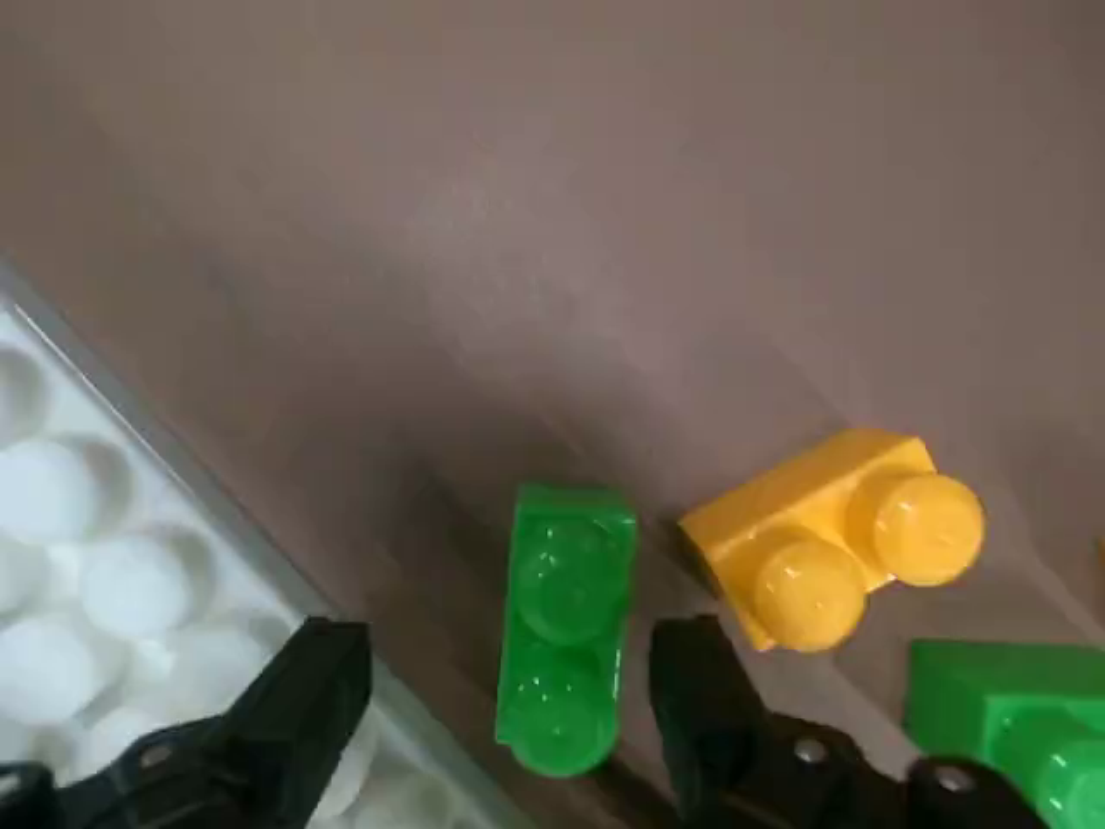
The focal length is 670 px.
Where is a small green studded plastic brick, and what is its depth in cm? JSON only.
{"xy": [561, 643], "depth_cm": 15.0}
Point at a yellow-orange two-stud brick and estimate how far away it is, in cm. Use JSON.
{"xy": [838, 553], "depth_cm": 15.2}
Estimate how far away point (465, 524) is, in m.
0.202
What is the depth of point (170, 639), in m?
0.166
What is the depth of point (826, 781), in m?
0.087
